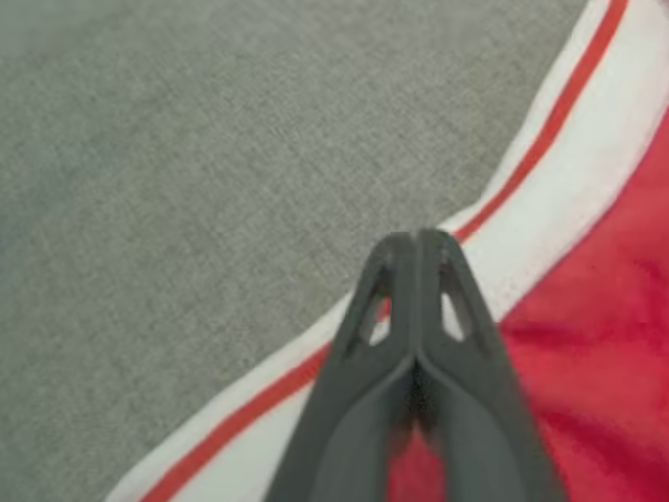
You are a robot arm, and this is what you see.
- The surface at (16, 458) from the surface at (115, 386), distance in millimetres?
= 26
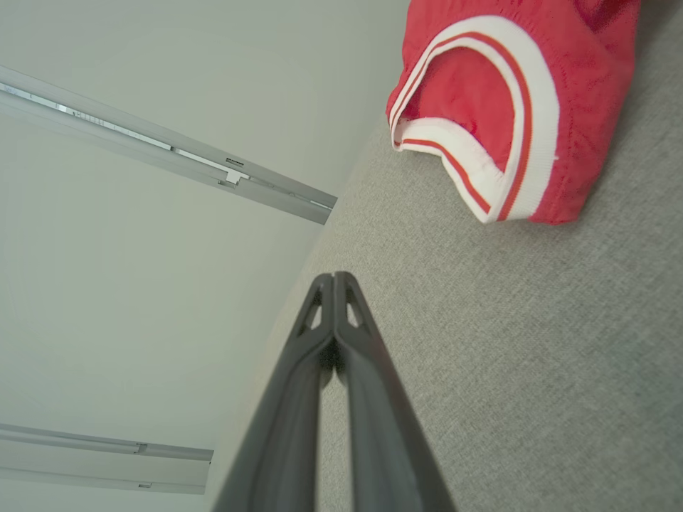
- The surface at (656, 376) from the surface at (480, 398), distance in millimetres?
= 71
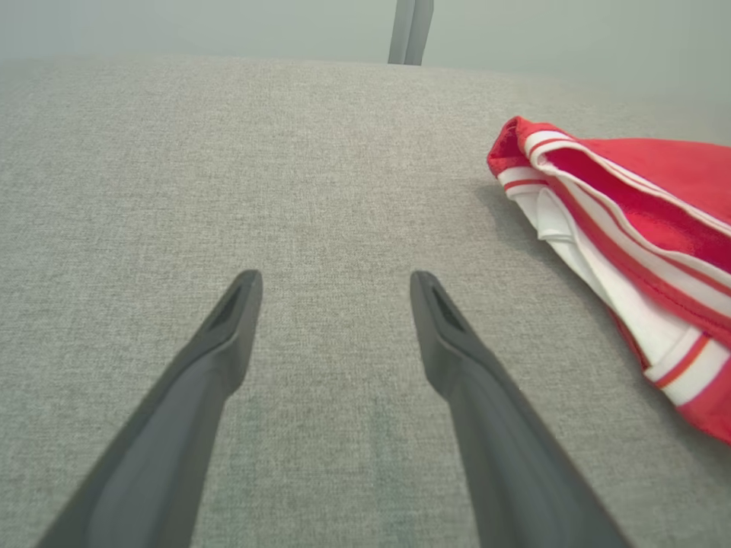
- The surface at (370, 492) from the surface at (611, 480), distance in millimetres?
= 87
